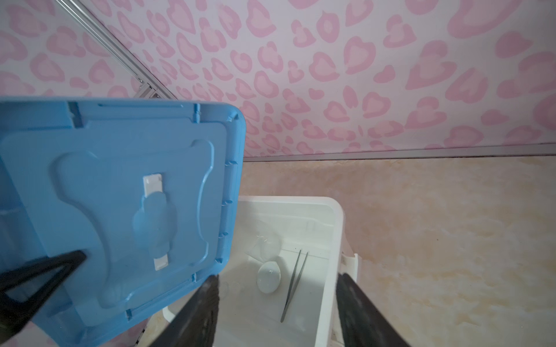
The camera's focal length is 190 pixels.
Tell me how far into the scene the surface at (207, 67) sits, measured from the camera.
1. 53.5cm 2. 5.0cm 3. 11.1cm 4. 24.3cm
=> 1. 53.5cm
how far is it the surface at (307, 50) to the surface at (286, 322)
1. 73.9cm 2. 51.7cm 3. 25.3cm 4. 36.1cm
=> 2. 51.7cm
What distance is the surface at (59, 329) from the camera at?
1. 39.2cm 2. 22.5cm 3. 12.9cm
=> 2. 22.5cm
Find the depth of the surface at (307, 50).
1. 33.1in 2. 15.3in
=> 2. 15.3in
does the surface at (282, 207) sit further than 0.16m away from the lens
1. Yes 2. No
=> 1. Yes
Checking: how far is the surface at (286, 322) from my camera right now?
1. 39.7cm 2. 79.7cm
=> 1. 39.7cm
